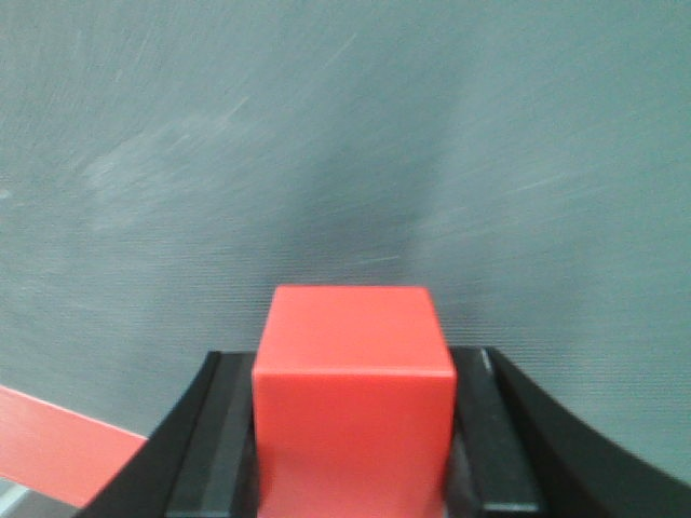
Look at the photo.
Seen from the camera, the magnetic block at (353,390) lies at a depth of 8.7 centimetres.
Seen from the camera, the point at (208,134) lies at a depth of 23.2 centimetres.
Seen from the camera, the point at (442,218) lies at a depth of 22.1 centimetres.
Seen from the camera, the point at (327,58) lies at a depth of 22.9 centimetres.
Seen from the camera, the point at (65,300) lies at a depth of 21.7 centimetres.
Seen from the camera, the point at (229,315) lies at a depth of 21.4 centimetres.
